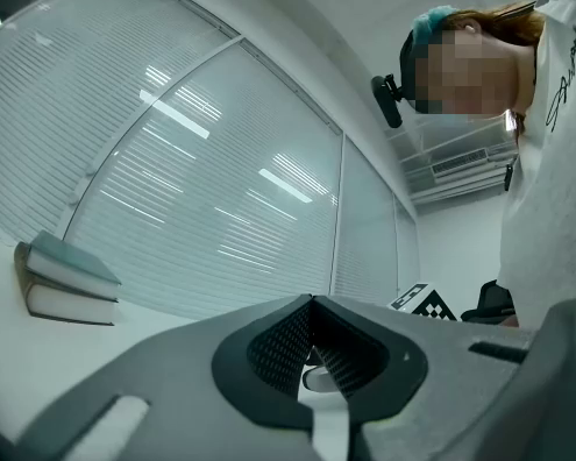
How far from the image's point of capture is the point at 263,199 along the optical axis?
0.779 metres

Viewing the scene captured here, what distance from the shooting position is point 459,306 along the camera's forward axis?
1777 mm

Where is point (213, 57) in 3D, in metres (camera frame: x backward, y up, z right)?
(-0.651, 0.899, -0.444)

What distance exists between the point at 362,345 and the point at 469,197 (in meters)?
3.886

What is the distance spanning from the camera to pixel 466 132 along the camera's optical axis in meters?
1.632

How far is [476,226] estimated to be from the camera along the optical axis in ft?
6.324

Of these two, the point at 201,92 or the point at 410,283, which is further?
the point at 410,283

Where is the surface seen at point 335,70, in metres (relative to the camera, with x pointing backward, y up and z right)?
(-1.603, 2.008, 0.545)

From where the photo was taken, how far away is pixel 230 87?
71.9cm

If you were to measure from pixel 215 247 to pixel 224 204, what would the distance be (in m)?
0.165

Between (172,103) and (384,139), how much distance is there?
2836 millimetres

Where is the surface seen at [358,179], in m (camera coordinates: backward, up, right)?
(-1.412, 0.442, 0.623)

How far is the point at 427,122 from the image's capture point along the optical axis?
181.4 centimetres

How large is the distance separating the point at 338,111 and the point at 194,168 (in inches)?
57.66

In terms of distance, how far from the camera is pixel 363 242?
127.0 cm

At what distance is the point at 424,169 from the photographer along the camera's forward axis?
2578 millimetres

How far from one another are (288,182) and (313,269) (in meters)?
0.476

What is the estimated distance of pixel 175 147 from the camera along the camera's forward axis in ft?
1.819

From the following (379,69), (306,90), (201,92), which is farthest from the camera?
(379,69)

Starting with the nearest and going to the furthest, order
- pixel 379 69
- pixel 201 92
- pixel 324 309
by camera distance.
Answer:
pixel 324 309, pixel 201 92, pixel 379 69

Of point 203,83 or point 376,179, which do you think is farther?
point 376,179

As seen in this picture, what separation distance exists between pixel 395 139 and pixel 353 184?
1.949 metres

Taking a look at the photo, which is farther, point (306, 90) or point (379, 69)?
point (379, 69)
